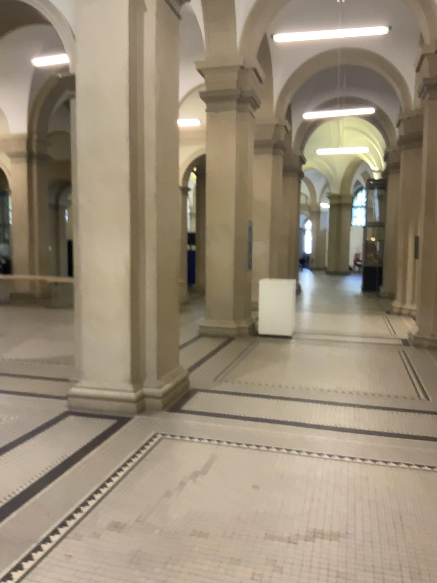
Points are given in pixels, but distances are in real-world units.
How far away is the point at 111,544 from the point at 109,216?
9.41 ft

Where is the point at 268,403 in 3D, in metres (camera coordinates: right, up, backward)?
(0.51, -1.18, -4.93)

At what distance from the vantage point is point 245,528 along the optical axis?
2771 mm

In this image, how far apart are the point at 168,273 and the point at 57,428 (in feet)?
5.61

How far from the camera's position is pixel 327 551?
2.57 meters

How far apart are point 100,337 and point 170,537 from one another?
2394 mm

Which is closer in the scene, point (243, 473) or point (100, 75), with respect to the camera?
point (243, 473)

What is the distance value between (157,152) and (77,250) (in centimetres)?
121

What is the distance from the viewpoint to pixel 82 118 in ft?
15.0

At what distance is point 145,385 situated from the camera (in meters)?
4.75

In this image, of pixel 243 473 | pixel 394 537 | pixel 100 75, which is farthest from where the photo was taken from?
pixel 100 75

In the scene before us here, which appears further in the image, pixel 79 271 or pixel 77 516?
pixel 79 271

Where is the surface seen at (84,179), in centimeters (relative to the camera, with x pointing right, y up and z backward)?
(-125, 99, -461)

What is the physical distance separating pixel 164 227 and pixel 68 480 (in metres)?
2.37

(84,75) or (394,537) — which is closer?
(394,537)

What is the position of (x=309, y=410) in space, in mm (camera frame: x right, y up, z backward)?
(888, -1205, -4742)

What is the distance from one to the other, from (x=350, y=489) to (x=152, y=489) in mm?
1292

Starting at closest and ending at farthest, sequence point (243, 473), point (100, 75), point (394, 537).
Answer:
point (394, 537) → point (243, 473) → point (100, 75)

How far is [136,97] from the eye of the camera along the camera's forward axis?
457cm

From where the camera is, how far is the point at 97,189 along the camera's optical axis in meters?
4.59

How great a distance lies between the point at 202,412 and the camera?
15.4ft

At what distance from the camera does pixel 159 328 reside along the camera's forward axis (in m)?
4.80

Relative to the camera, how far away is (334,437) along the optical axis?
4.11 metres
